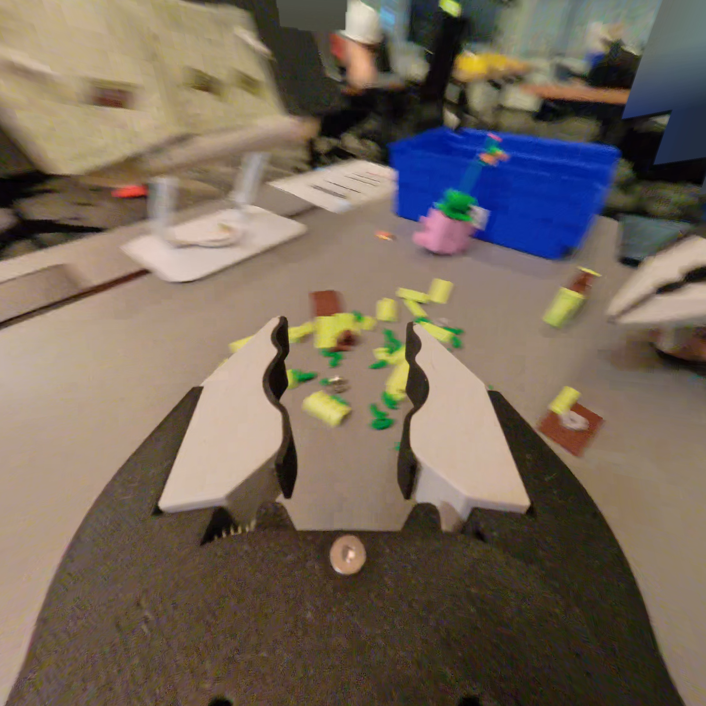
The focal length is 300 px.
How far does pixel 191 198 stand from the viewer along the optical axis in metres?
2.40

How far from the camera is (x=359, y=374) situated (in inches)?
10.70

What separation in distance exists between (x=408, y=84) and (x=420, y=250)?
8.472ft

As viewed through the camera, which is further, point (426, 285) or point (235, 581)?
point (426, 285)

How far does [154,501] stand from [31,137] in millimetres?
315

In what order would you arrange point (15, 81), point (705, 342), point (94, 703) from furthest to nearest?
point (705, 342)
point (15, 81)
point (94, 703)

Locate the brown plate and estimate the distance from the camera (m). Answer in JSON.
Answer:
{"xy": [569, 428], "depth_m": 0.231}

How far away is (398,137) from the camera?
200.2 cm

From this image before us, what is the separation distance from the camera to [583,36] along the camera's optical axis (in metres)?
4.58

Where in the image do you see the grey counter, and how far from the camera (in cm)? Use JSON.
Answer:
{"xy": [95, 382], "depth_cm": 26.2}

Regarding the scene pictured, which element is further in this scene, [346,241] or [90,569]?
[346,241]

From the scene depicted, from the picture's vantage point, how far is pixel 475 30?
14.014 ft

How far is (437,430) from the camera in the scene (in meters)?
0.08

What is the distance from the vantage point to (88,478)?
0.20 m

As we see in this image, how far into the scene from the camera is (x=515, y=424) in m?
0.08

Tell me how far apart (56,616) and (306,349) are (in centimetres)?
25.2

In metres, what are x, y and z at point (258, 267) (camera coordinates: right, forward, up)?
(-0.128, 0.402, 0.116)

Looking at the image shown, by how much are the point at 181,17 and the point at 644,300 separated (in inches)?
18.42

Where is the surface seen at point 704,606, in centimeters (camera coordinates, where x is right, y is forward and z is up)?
(19.0, 16.0, -13.6)
